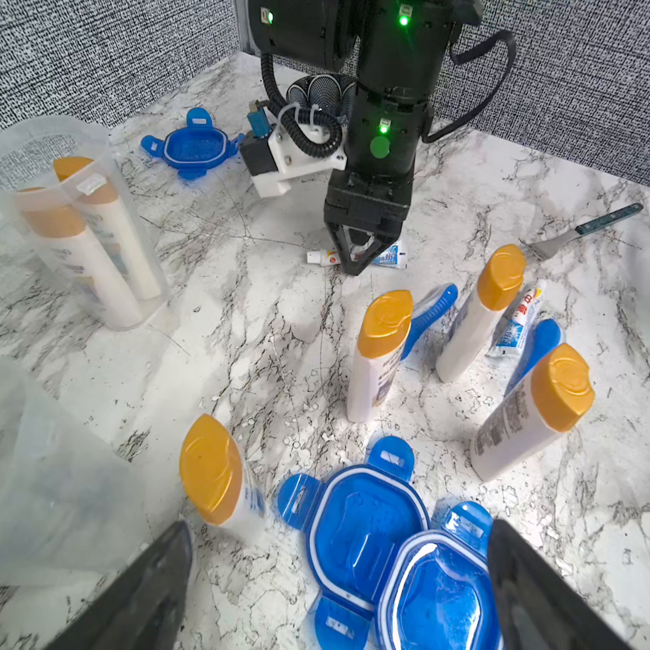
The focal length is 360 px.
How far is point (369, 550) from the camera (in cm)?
23.7
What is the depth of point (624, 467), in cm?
28.2
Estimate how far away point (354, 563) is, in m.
0.233
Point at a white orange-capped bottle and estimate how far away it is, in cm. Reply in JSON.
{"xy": [386, 319], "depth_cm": 19.9}
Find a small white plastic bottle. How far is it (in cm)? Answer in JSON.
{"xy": [498, 285], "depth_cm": 21.8}
